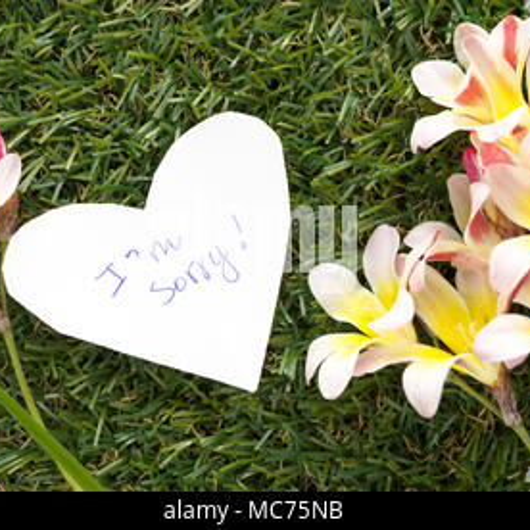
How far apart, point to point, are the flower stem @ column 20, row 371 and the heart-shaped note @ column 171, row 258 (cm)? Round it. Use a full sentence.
The Euclidean distance from the flower stem @ column 20, row 371 to the heart-shaped note @ column 171, row 258 measures 5 cm.

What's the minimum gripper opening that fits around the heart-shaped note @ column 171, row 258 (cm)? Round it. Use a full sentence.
The heart-shaped note @ column 171, row 258 is roughly 8 cm across.

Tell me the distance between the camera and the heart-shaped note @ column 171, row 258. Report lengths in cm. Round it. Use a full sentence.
Along the camera's viewing axis, the heart-shaped note @ column 171, row 258 is 40 cm out.

